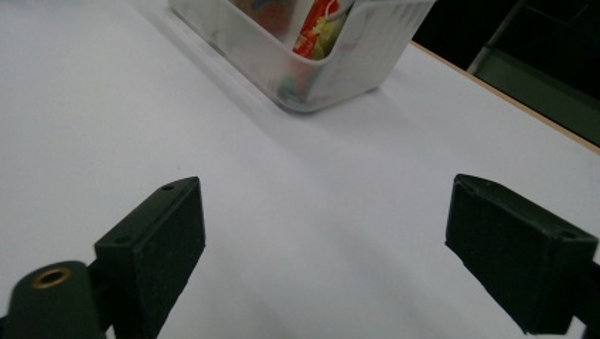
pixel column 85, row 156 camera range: 175 mm
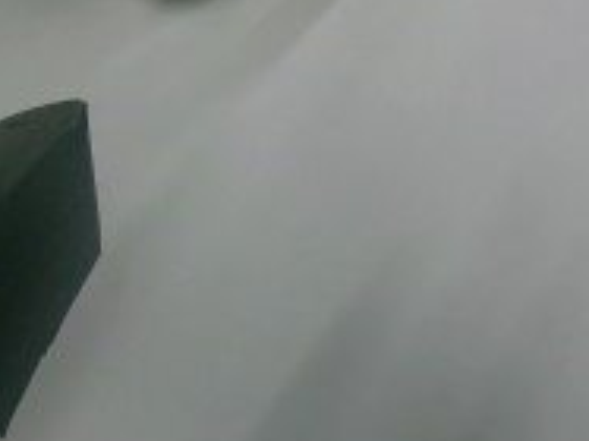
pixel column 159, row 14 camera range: 199 mm
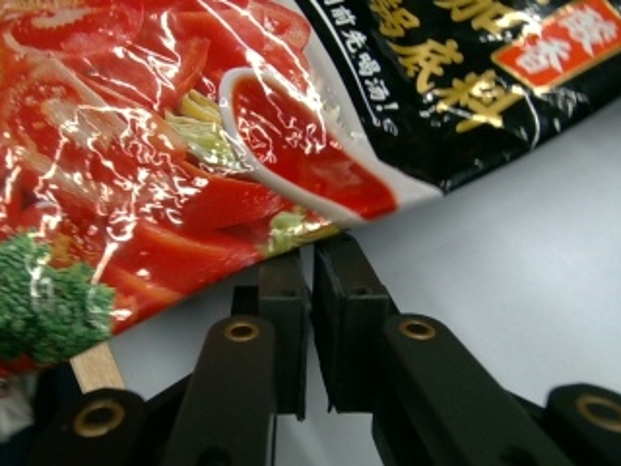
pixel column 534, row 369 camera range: 126 mm
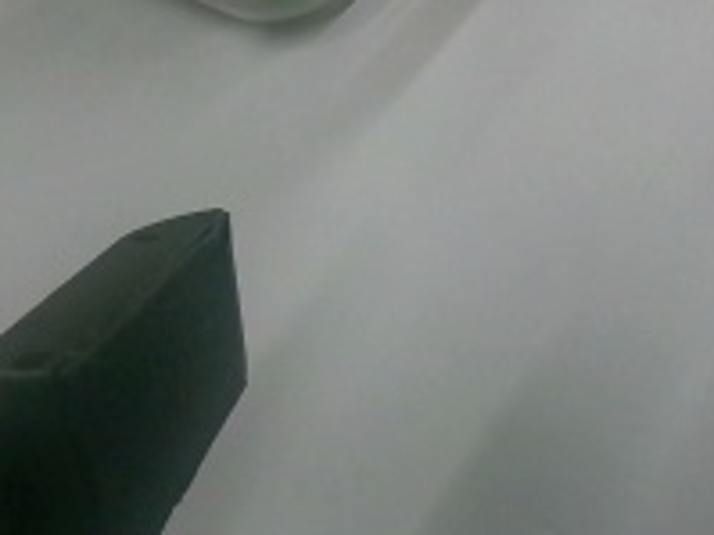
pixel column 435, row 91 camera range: 180 mm
